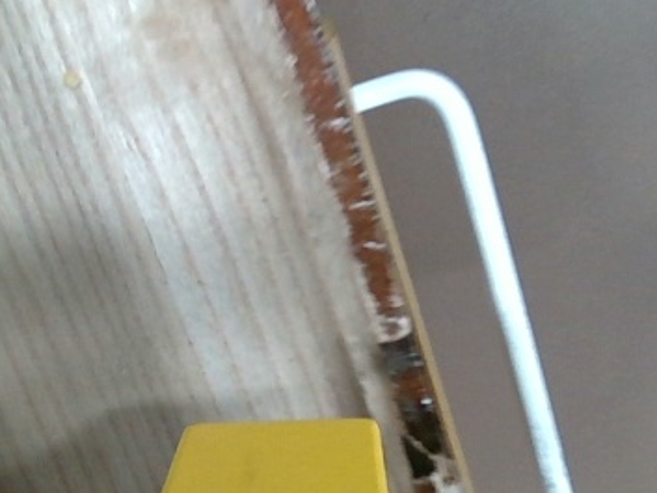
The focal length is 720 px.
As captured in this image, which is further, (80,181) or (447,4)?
(447,4)

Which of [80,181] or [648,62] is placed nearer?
[80,181]

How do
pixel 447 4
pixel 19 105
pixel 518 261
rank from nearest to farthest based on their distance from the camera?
pixel 19 105, pixel 447 4, pixel 518 261

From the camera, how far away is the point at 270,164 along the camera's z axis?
0.234 meters

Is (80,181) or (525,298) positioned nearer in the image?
(80,181)

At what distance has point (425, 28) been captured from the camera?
337 millimetres

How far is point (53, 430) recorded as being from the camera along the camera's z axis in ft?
0.827

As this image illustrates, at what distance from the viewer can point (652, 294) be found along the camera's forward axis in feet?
1.179

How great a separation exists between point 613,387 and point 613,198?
100 mm

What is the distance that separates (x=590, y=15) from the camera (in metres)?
0.332

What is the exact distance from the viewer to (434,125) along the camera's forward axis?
1.137 feet

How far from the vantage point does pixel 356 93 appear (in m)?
0.198

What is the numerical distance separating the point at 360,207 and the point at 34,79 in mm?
124

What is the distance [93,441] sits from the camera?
0.829 feet

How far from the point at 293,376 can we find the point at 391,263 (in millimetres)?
89

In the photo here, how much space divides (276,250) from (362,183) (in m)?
0.077

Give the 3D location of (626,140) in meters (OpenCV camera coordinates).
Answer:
(0.140, -0.049, 0.343)

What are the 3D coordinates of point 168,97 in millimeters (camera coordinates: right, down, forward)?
(-50, -46, 229)

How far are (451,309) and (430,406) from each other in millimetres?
175

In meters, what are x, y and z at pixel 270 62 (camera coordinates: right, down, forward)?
(-0.014, -0.043, 0.174)

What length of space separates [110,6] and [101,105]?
30 millimetres

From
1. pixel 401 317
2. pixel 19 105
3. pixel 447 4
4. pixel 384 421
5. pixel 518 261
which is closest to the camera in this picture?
pixel 401 317

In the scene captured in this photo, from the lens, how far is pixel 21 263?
0.240m
